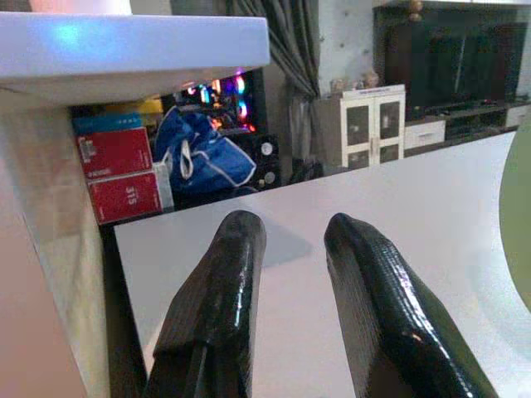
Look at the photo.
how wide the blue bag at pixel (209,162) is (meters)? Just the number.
0.242
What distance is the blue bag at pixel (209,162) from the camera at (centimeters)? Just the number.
91.2
